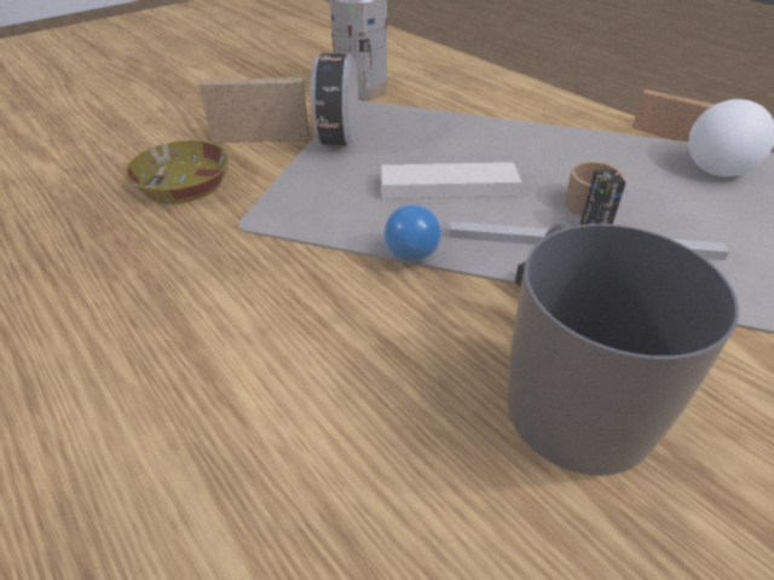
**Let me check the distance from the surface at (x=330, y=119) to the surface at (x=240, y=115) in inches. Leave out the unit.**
4.2

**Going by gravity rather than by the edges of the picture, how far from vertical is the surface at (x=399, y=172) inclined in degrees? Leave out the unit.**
90

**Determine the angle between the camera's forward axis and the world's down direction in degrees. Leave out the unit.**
48

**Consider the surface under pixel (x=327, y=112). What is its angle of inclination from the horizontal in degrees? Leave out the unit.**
82

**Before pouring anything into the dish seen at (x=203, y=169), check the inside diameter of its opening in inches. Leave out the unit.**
3.4

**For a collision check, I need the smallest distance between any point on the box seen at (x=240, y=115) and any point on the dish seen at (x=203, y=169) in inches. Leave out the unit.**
1.3

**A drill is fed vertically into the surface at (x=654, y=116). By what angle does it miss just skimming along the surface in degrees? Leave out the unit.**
0

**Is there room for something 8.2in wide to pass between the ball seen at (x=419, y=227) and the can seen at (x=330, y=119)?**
no

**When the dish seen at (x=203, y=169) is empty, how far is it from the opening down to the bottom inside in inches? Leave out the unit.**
0.6

